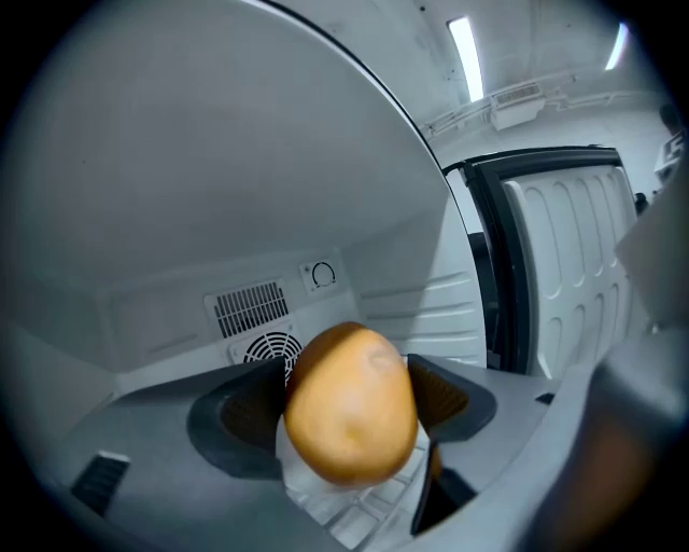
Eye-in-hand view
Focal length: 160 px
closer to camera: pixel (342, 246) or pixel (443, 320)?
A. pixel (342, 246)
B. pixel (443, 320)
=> B. pixel (443, 320)
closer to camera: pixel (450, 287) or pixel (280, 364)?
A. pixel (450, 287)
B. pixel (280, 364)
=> B. pixel (280, 364)
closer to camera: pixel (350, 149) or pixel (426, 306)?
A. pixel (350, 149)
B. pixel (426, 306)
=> A. pixel (350, 149)
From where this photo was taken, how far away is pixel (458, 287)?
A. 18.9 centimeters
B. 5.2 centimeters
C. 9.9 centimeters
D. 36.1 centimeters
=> A. 18.9 centimeters
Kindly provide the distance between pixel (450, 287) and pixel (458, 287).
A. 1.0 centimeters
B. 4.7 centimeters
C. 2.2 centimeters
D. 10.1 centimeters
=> A. 1.0 centimeters
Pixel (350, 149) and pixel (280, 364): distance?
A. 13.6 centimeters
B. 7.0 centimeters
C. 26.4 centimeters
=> A. 13.6 centimeters
